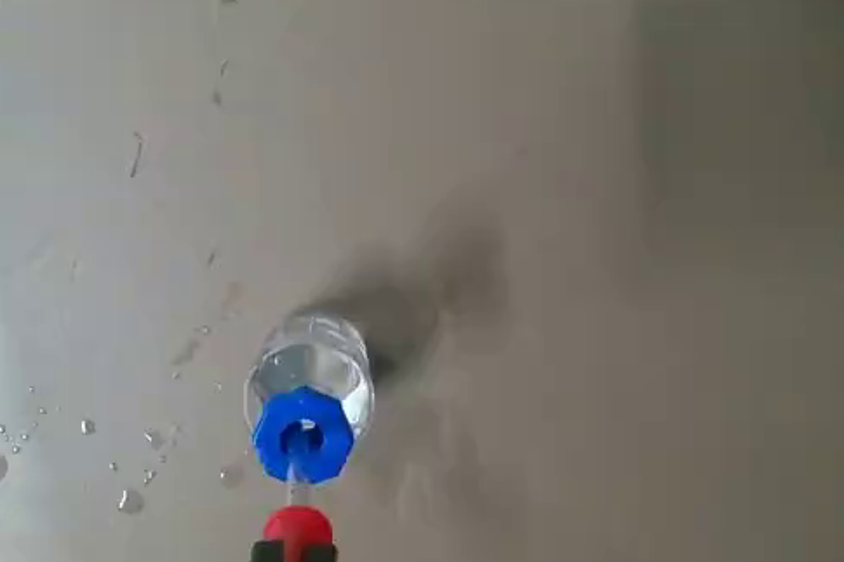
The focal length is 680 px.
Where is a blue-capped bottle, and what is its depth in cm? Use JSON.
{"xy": [310, 388], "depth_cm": 24.4}
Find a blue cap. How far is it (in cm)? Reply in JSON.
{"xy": [303, 428], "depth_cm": 24.3}
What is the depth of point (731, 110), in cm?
31.6
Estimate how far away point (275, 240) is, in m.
0.327
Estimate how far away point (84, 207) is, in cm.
32.2
